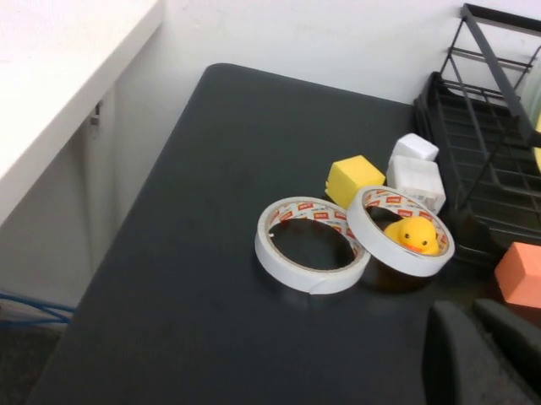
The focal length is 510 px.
Tell me if pixel (x=145, y=213) is farther away than pixel (x=437, y=321). Return JSON.
Answer:
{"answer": true}
Please report the distance between the lens and the white ledge seen at (x=51, y=85). Give it in centimeters. Return JSON.
Answer:
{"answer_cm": 51.2}
Is pixel (x=186, y=296) more in the foreground than pixel (x=510, y=24)? Return JSON.
Answer:
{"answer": true}
What's the camera depth reading for pixel (x=220, y=54), in centimeters? Return JSON.
Answer:
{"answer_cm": 71.1}
How far does the camera sit from pixel (x=348, y=38), in centimeters? Return JSON.
Answer:
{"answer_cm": 67.4}
